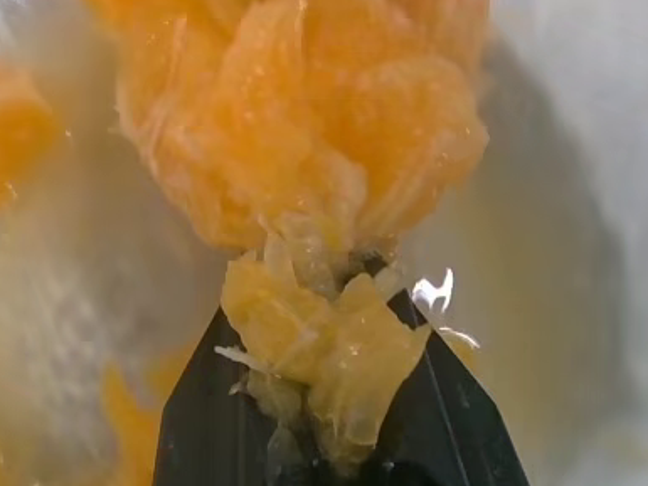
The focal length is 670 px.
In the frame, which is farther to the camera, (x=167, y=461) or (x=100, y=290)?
(x=100, y=290)

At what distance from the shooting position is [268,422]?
68mm

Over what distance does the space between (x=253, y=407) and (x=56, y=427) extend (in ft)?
0.206

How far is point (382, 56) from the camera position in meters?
0.083

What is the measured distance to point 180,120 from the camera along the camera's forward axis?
0.080 m

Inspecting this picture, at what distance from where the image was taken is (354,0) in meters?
0.084

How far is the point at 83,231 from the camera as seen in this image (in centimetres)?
11.9

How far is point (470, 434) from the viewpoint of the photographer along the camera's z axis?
6.8 cm

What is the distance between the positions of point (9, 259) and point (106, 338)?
0.024 m

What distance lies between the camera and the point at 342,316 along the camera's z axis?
0.233ft

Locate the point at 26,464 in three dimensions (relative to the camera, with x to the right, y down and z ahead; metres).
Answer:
(-0.052, 0.039, 0.112)

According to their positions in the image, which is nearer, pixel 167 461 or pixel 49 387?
pixel 167 461

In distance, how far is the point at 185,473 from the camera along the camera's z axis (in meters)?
0.063

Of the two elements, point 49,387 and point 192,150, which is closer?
point 192,150

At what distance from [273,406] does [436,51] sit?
0.060 metres

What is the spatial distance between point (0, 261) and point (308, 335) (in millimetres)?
75

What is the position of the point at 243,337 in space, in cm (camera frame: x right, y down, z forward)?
(-0.9, 1.0, 7.0)

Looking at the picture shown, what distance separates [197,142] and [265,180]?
0.39 inches

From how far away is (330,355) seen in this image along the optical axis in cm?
7.0

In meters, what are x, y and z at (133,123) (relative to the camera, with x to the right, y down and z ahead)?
(-0.025, -0.016, 0.083)
